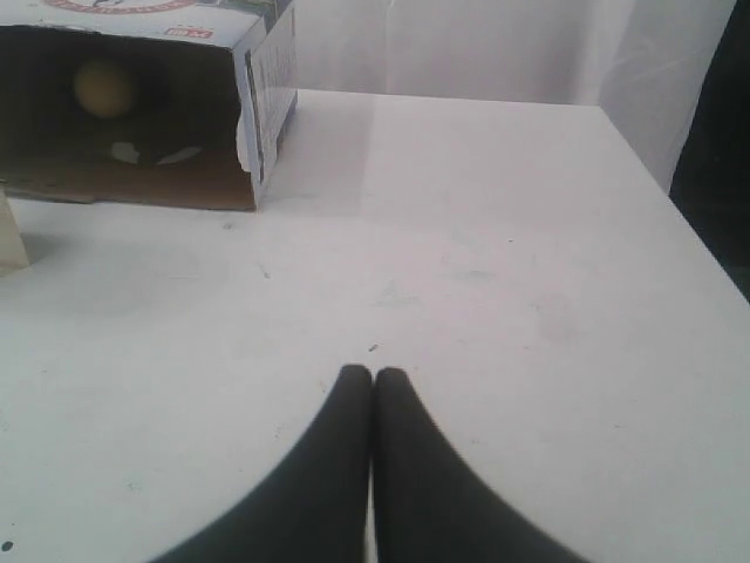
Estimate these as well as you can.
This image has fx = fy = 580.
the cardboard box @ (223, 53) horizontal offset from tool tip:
3.8 in to the left
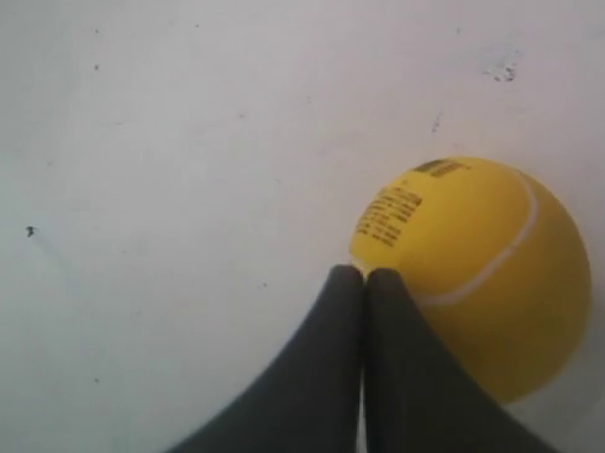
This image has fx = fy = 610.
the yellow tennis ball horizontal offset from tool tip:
1.0 in to the right
